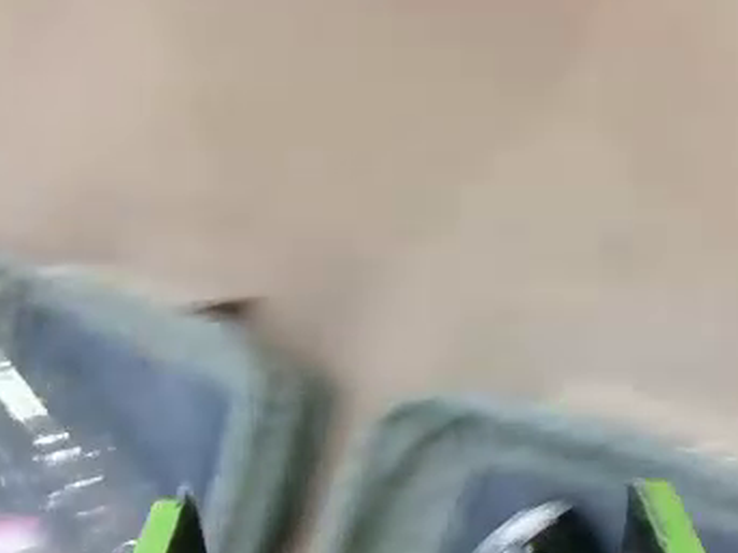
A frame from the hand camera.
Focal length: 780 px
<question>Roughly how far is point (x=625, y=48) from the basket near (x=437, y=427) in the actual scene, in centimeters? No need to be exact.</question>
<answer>27</answer>
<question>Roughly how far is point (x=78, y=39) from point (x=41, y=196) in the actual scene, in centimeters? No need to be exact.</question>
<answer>15</answer>
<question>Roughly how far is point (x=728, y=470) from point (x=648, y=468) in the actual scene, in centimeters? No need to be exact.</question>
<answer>7</answer>
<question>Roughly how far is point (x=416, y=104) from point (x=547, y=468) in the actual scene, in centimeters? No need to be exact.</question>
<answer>25</answer>
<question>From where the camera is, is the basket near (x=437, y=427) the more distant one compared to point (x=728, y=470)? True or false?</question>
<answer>True</answer>
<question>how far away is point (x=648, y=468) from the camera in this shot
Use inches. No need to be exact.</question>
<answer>15</answer>
